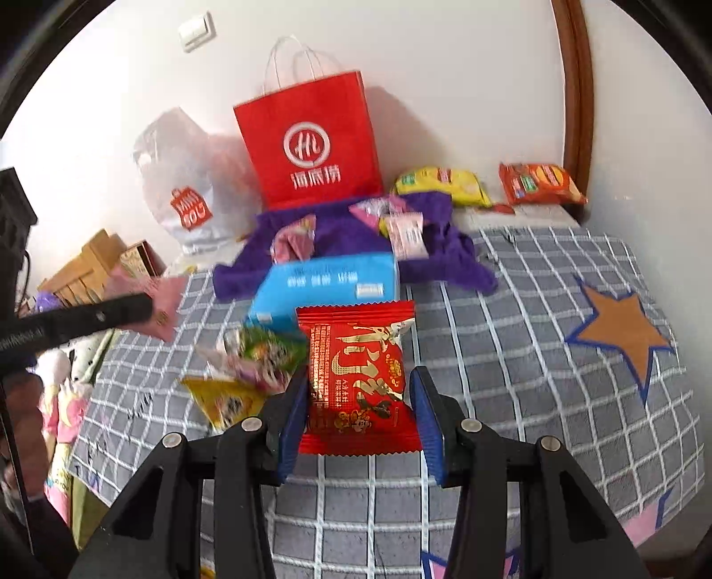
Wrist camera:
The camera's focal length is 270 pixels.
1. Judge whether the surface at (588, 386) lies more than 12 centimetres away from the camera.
yes
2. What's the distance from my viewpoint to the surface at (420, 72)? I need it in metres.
0.393 metres
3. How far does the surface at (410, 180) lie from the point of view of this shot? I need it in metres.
0.483 metres
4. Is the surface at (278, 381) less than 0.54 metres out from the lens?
yes
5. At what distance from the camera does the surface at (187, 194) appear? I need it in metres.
0.441 metres
